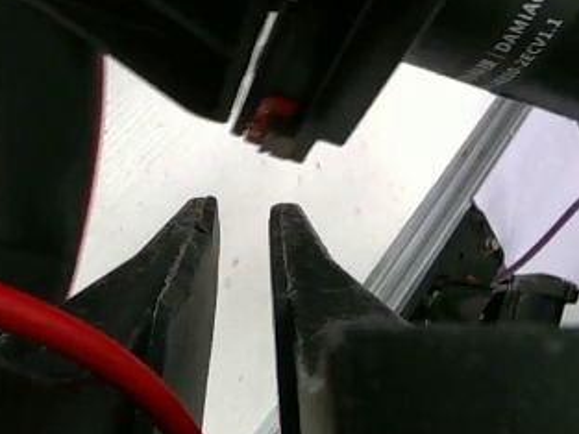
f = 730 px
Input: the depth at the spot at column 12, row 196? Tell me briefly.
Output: Roughly 17.7 centimetres.
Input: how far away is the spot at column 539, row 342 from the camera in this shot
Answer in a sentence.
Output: The spot at column 539, row 342 sits about 3.6 centimetres away.
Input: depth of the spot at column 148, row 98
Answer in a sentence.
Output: It's 44.5 centimetres away.
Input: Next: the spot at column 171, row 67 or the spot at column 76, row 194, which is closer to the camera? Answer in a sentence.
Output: Pretty sure it's the spot at column 171, row 67.
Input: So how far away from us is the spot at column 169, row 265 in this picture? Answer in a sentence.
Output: It's 10.6 centimetres away.
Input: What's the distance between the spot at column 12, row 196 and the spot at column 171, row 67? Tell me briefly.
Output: Just about 5.6 centimetres.
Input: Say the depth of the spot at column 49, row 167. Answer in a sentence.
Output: It's about 17.5 centimetres away.
